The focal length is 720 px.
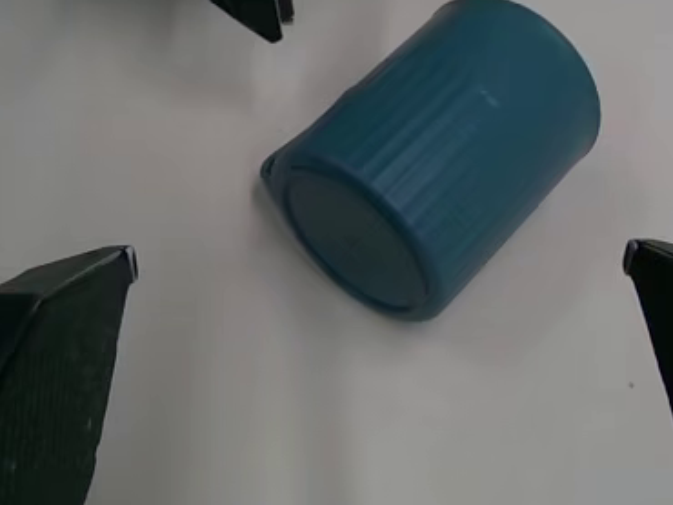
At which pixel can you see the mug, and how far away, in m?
[435, 151], 0.221 m

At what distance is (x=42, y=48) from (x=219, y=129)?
9.7 centimetres

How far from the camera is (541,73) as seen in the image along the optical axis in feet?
0.78

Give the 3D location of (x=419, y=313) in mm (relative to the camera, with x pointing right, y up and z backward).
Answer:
(27, -20, -242)

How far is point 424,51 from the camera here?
0.792 ft

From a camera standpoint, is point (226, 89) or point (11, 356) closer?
point (11, 356)

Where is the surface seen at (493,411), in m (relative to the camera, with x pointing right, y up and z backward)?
(0.053, -0.053, -0.246)

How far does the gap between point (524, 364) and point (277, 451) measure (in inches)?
3.56

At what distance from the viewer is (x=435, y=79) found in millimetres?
233

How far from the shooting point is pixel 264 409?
245 millimetres

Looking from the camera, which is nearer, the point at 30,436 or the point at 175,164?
the point at 30,436

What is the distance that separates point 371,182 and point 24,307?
0.15 metres

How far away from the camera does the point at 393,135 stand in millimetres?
222

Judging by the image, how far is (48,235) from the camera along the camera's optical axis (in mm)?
279

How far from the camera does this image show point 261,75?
12.53 inches

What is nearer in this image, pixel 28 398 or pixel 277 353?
pixel 28 398

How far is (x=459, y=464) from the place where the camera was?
0.24 m

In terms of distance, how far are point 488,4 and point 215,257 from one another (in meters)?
0.14
